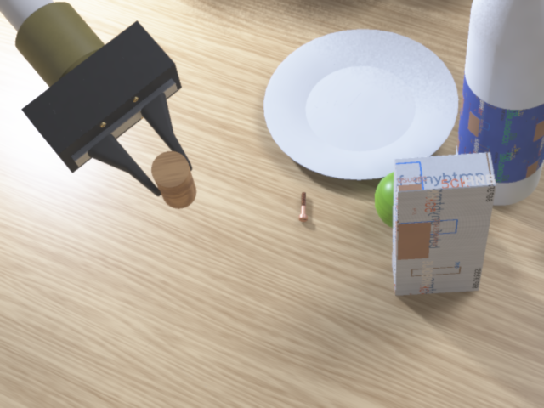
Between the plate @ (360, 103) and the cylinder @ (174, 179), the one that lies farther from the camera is the plate.
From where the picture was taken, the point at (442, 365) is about 93.1cm away.
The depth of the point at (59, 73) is 82.5cm.
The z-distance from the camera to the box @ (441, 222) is 86.6cm.
